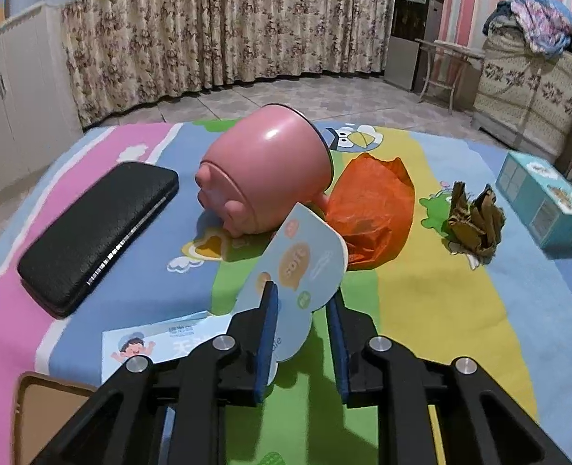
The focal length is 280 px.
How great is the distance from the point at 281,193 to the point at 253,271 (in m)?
0.052

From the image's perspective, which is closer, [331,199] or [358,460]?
[358,460]

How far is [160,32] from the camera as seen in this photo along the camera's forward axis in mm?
1459

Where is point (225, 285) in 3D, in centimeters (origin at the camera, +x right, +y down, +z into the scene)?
(-3.5, 3.1, 16.2)

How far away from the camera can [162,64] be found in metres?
1.621

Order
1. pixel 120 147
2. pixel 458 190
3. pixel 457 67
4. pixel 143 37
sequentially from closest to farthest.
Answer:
pixel 458 190, pixel 120 147, pixel 143 37, pixel 457 67

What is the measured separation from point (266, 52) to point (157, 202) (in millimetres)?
2269

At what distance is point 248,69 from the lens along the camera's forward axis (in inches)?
78.89

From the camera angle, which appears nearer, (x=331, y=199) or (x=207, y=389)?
(x=207, y=389)

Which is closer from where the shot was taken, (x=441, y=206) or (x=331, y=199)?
(x=331, y=199)

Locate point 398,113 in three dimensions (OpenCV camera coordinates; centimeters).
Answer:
(78.1, -82.4, 175.0)

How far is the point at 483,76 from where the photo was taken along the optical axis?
1.442 m

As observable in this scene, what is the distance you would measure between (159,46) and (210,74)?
470 mm

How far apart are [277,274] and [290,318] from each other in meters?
0.022

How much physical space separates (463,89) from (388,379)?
104.77 inches

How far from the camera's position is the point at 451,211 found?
0.194m

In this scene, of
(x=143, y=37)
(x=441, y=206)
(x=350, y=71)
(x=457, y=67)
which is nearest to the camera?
(x=441, y=206)

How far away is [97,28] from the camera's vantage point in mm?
1177

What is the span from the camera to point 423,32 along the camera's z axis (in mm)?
1832

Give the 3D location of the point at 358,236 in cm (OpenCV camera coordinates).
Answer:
(4.3, 0.3, 16.7)

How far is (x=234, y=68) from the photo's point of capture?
194.0cm

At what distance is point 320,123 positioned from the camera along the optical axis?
0.322 m

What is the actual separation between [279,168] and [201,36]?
2070mm
